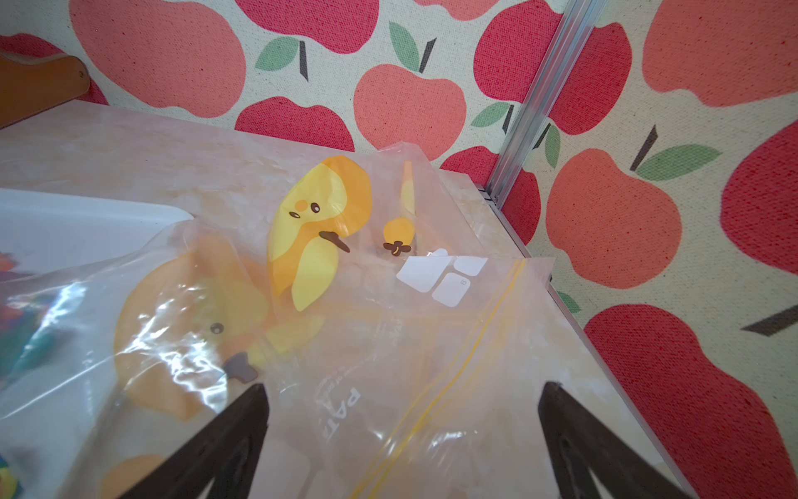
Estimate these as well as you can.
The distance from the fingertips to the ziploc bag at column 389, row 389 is 0.101 m.
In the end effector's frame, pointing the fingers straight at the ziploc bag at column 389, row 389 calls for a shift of 0.009 m to the left and 0.079 m down.
